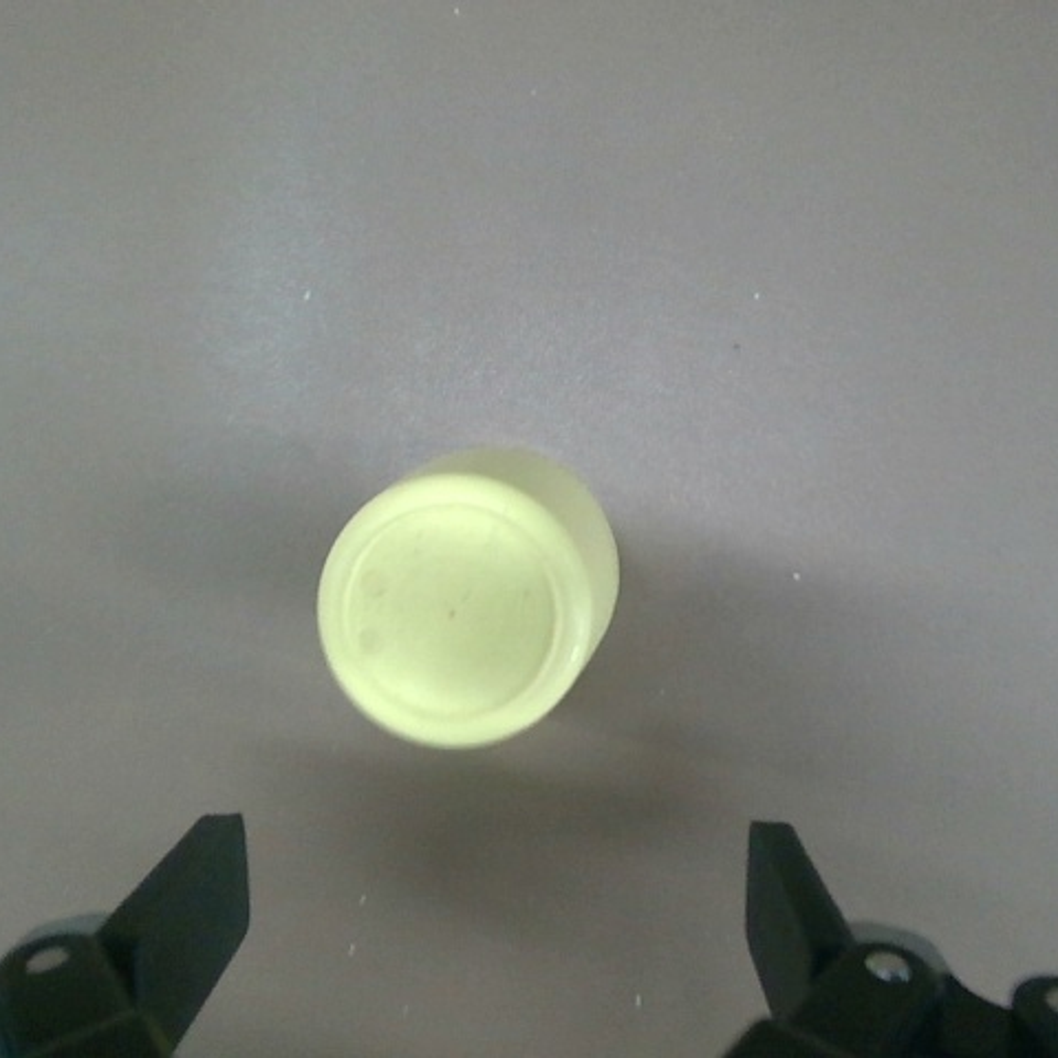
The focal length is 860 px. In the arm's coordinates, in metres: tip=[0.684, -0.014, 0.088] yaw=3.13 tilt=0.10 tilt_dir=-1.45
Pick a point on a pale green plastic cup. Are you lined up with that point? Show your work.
Pale green plastic cup: at (470, 583)
Where the gripper would land: (525, 728)
Gap right in the picture ~ -0.006 m
Gap up in the picture ~ 0.050 m
Picture right, in the arm's axes = (cos(yaw), sin(yaw)) = (cos(3.13), sin(3.13)) = (-1.000, 0.012)
Picture up, in the arm's axes = (-sin(yaw), cos(yaw)) = (-0.012, -1.000)
Move = gap right * picture right + gap up * picture up = -0.006 * (-1.000, 0.012) + 0.050 * (-0.012, -1.000) = (0.005, -0.050) m
New position = tip + move = (0.684, -0.014) + (0.005, -0.050) = (0.689, -0.064) m
Length of the move = sqrt(0.005**2 + (-0.050)**2) = 0.050 m
Lined up (within 0.02 m)? 0.050 >= 0.02, so no
